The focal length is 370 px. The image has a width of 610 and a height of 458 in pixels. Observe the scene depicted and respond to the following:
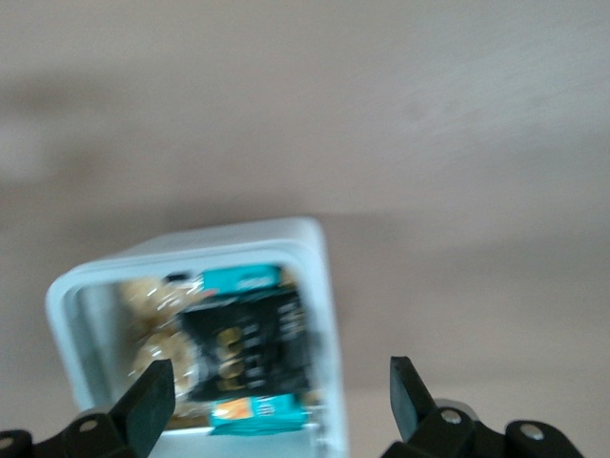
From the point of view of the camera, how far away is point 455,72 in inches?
10.70

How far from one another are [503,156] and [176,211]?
0.26 meters

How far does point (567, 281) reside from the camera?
0.30 m

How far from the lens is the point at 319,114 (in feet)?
0.92

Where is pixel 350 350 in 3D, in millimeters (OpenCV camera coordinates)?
(38, 106, 324)

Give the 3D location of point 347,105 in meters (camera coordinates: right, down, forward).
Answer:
(0.030, -0.095, 0.279)

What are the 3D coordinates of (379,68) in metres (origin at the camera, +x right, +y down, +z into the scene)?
(0.054, -0.120, 0.273)

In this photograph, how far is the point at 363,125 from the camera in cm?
28.2

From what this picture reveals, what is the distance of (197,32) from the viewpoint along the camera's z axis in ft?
0.89

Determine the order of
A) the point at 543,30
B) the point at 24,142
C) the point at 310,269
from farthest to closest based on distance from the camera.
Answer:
the point at 24,142
the point at 543,30
the point at 310,269

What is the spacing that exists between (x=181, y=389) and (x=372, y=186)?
0.20 m

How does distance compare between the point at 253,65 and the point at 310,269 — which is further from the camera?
the point at 253,65

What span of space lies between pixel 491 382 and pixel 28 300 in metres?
0.42

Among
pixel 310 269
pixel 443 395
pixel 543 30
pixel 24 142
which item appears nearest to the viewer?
pixel 310 269

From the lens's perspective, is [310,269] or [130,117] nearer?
[310,269]

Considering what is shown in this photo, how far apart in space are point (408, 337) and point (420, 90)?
0.20m

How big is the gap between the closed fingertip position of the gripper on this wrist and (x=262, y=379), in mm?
52

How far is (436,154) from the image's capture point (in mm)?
285

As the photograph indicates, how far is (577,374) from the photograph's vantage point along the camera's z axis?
0.32 m

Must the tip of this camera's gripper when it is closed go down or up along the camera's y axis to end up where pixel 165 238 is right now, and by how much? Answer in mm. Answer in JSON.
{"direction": "up", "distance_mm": 54}

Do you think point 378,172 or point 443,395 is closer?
point 378,172

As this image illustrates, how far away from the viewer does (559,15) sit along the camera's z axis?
0.26m

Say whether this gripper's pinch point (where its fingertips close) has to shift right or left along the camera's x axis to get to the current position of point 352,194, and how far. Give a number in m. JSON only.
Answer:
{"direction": "right", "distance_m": 0.046}

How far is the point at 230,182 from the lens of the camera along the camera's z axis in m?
0.29

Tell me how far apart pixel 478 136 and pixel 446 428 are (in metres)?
0.24

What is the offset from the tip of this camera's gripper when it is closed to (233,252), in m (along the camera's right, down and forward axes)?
(-0.026, -0.049, 0.021)

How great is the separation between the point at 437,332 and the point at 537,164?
0.16m
